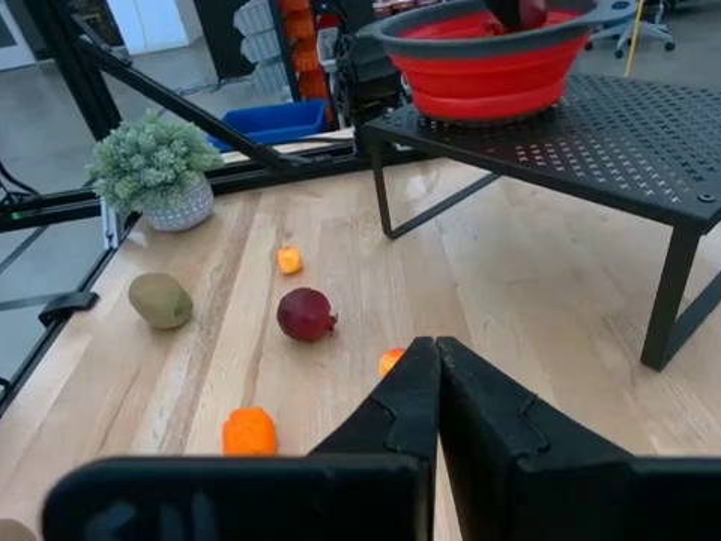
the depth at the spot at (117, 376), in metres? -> 0.458
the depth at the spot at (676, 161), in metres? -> 0.321
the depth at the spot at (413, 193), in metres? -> 0.645
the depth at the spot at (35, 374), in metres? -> 0.480
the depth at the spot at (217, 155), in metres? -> 0.652
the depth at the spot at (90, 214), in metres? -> 0.765
